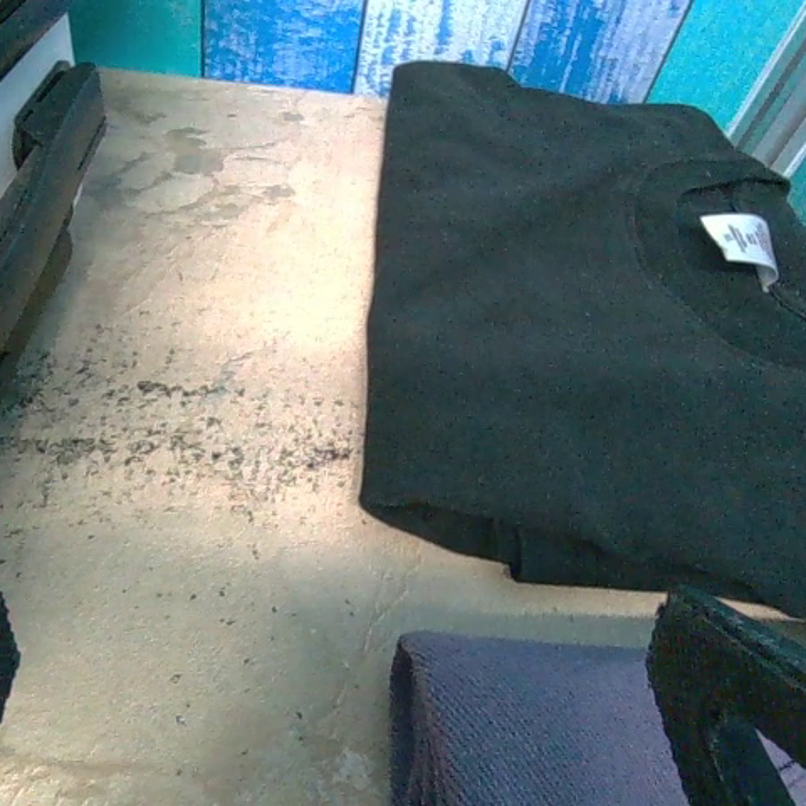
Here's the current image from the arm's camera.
For the shortest reach from an image edge to the black garment seen at (600, 410), should the arm enter from the right or left edge?
right
Suppose the black garment seen at (600, 410) gets flicked horizontally so it leaves the picture as soon as possible. Does it go right or left?
right
